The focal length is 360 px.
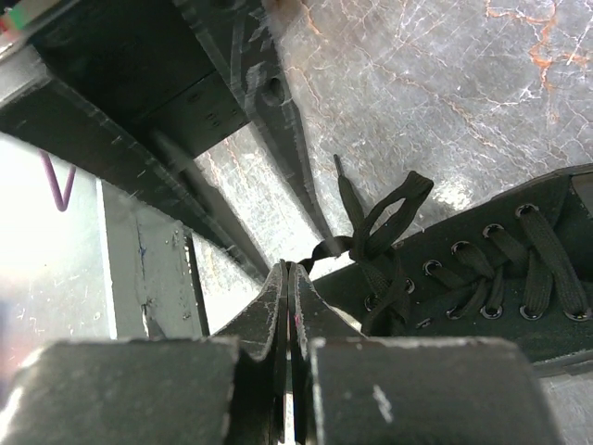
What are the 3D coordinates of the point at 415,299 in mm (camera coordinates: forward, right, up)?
(174, 58, -37)

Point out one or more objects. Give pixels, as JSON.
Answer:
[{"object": "black lace", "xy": [326, 248]}]

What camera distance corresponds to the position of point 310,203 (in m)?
0.142

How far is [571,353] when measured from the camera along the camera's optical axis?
0.157 meters

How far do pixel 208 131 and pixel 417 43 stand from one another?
7.09 inches

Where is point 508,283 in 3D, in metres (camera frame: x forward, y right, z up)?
(0.164, 0.097, -0.027)

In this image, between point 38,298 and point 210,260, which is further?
point 38,298

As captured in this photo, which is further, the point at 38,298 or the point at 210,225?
the point at 38,298

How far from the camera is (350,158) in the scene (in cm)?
26.9

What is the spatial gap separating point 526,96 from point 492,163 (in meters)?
0.044

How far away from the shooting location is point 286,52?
12.69 inches

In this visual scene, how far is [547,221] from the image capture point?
15.7 cm

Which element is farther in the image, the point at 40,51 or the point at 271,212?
the point at 271,212

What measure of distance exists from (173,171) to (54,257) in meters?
0.439

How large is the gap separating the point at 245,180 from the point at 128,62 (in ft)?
0.706

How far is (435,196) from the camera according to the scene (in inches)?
9.11

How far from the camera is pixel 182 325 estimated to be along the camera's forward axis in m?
0.327

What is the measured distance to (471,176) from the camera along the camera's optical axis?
0.728 ft
